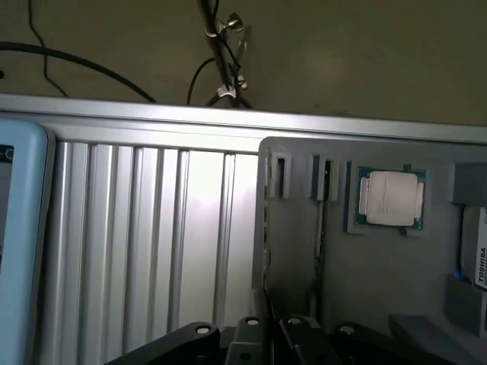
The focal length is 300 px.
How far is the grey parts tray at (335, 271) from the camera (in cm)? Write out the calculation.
Physical size ≈ 16.7 cm
Edges: (256, 227), (458, 240)
Size in pixels = √((458 − 256)² + (240 − 227)²) = 202 px
Distance = focal length × physical size ÷ size in pixels = 300 × 16.7 ÷ 202 = 24.8 cm
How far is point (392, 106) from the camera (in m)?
1.090
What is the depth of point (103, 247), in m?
0.261
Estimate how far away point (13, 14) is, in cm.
112.5
